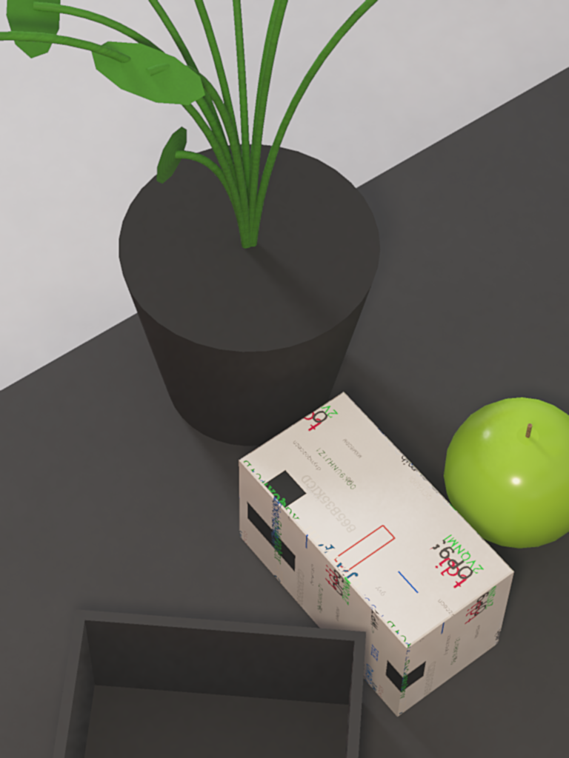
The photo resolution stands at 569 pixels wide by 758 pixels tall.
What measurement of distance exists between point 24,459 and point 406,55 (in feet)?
4.009

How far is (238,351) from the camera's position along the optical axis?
3.276ft

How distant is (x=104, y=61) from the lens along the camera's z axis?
88.5 cm

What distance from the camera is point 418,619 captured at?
963mm

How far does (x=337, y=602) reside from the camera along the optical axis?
3.293 ft

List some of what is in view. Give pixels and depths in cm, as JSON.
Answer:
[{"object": "box", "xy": [373, 550], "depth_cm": 98.4}]

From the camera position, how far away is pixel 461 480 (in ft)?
3.405

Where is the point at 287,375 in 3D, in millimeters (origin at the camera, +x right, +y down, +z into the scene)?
(2, -2, 1032)

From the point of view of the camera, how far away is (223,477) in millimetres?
1098

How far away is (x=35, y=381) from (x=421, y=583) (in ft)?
0.908

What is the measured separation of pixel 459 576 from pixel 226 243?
0.209 m

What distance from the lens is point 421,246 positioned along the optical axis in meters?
1.188

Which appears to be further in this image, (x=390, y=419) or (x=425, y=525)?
(x=390, y=419)

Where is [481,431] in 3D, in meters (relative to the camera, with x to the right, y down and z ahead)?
(0.101, 0.027, 1.037)

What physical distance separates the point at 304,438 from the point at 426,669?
0.427 feet

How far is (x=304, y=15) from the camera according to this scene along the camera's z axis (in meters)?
2.255

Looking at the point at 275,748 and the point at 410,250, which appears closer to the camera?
the point at 275,748
